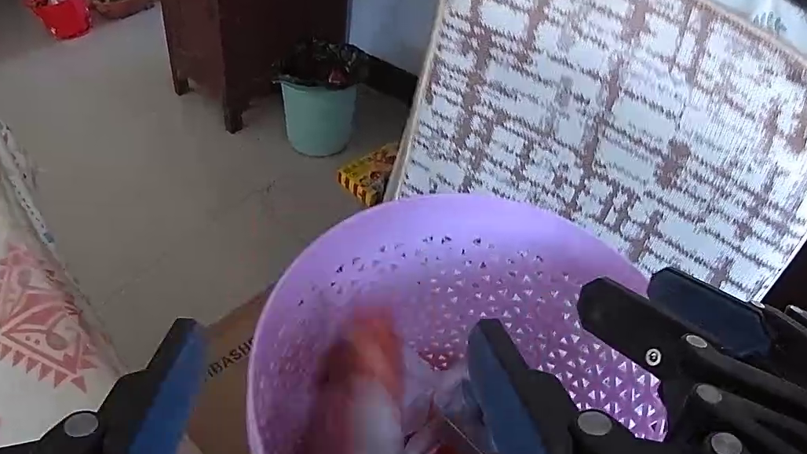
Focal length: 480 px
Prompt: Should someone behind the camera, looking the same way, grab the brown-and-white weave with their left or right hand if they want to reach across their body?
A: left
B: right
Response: A: left

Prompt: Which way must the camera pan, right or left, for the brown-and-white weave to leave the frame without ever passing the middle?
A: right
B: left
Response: B: left

